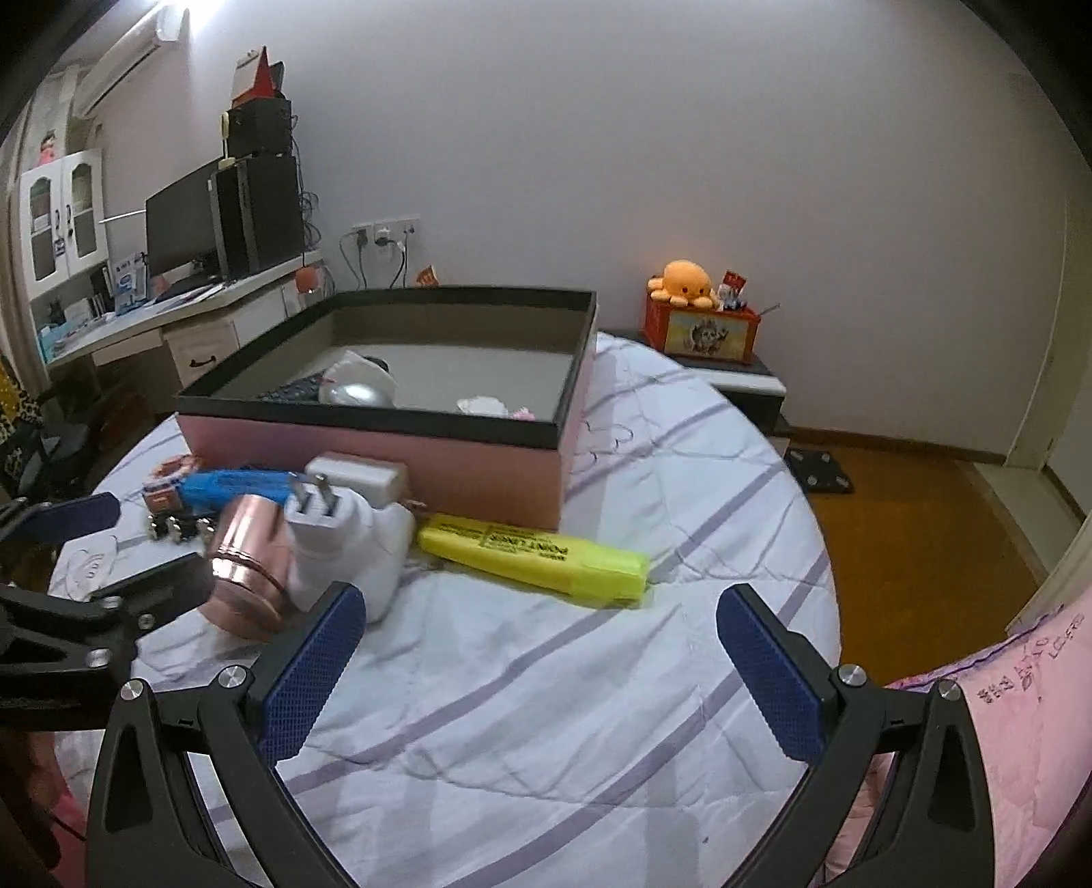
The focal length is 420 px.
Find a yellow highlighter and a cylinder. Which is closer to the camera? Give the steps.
Yellow highlighter: pixel (533, 547), depth ≈ 17.7 cm
Cylinder: pixel (248, 566), depth ≈ 13.8 cm
Depths: 13.8 < 17.7
Closer: cylinder
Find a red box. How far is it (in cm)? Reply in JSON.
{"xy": [699, 321], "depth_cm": 108.3}
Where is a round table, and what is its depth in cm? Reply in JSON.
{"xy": [547, 716], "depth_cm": 12.7}
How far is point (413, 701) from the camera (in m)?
0.131
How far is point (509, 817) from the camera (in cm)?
9.6
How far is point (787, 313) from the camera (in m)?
1.230
